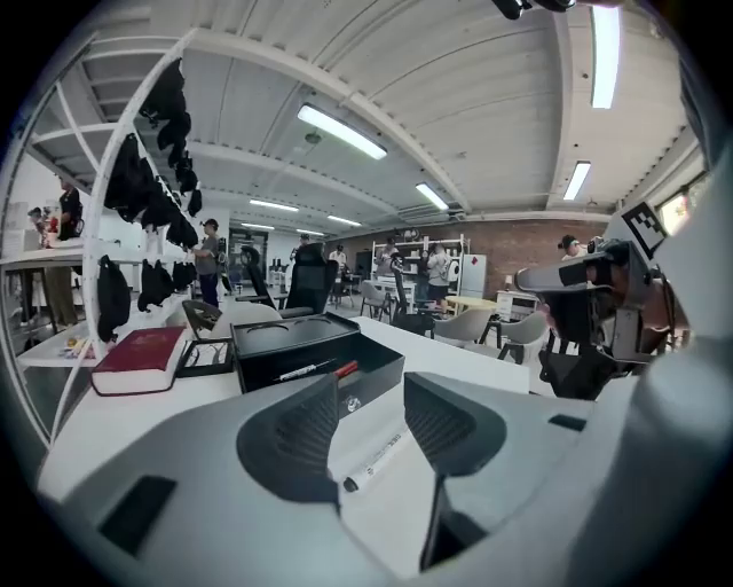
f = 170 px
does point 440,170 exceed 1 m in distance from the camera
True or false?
true
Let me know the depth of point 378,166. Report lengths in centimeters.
263.1 cm, roughly.
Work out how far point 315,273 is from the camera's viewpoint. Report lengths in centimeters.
It's about 117.4 cm away.
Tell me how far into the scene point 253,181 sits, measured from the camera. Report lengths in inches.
The camera is 108.5 in from point 253,181.
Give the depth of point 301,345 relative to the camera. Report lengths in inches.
Around 10.8 in.
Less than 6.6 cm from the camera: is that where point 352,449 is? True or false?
false
